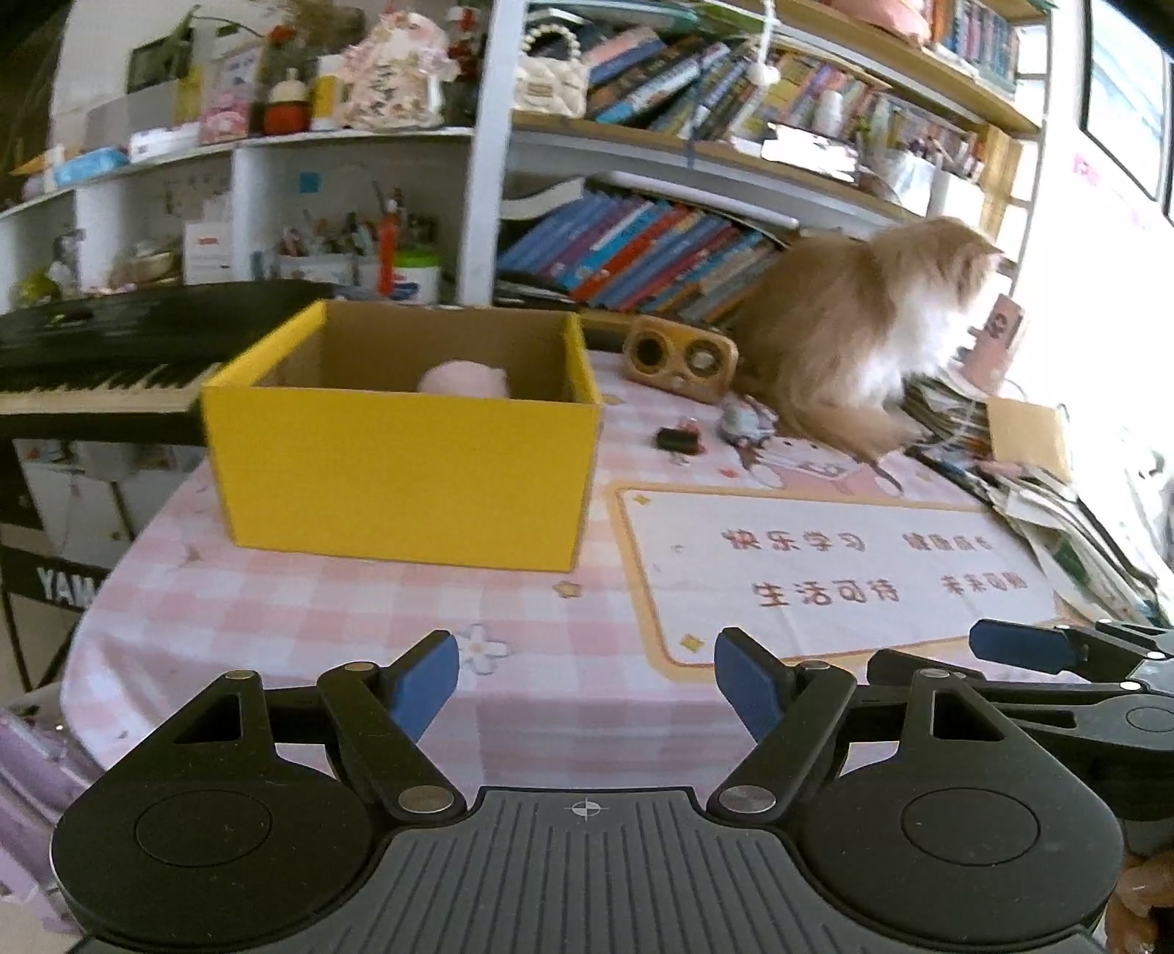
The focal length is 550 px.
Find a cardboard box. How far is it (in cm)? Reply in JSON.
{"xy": [332, 459], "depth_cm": 28.6}
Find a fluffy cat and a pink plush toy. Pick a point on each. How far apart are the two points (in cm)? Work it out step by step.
Fluffy cat: pixel (850, 316), depth ~ 60.5 cm
Pink plush toy: pixel (467, 379), depth ~ 43.0 cm
Offset across the image ~ 44.8 cm
Depth offset = 60.5 - 43.0 = 17.5 cm
Straight-line distance = sqrt(offset across the image**2 + depth offset**2) = sqrt(44.8**2 + 17.5**2) = 48.1 cm
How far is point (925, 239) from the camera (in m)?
0.537
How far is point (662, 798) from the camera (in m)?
0.060
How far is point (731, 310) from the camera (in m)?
0.833
